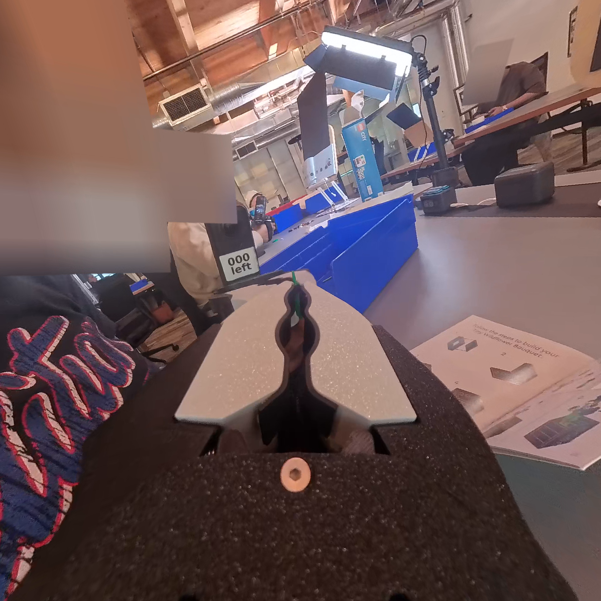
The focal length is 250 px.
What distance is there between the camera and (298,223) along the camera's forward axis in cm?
152.9

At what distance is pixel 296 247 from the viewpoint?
0.54m

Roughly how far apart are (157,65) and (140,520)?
18.166 ft

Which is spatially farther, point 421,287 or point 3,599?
point 421,287

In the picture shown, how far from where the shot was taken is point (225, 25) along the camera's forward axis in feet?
12.17

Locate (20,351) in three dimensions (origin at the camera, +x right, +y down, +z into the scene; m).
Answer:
(-0.187, 0.034, 0.169)

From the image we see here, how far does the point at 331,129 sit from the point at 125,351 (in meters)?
1.25

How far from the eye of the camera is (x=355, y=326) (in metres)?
0.10

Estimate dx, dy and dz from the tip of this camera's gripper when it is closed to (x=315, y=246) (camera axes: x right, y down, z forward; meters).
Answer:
(0.035, -0.114, 0.429)

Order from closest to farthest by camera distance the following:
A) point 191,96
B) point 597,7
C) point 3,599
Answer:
point 3,599
point 597,7
point 191,96

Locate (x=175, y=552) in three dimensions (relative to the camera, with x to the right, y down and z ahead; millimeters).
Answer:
(-20, 40, 41)

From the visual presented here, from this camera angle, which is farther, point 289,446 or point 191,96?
point 191,96

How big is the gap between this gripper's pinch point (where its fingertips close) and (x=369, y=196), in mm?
823

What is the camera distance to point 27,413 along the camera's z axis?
6.02 inches

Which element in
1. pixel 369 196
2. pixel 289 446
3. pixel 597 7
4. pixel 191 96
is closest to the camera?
pixel 289 446

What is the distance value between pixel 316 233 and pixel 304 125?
1.07 metres

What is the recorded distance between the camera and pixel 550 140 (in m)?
1.98

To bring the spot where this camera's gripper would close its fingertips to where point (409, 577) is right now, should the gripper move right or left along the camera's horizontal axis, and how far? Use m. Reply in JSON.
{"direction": "right", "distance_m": 0.018}

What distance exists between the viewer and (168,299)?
14.472ft

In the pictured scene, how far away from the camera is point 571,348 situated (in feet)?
0.64

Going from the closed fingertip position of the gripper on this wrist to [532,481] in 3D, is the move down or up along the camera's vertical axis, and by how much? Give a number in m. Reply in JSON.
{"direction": "down", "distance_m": 0.110}

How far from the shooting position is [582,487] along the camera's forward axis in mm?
132

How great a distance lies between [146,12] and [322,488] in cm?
488.1

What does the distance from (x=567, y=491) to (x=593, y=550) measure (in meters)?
0.02

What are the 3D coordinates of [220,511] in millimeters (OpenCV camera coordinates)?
(-14, 37, 45)

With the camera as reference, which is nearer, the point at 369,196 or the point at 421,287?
the point at 421,287

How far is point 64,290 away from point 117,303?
2.85 metres
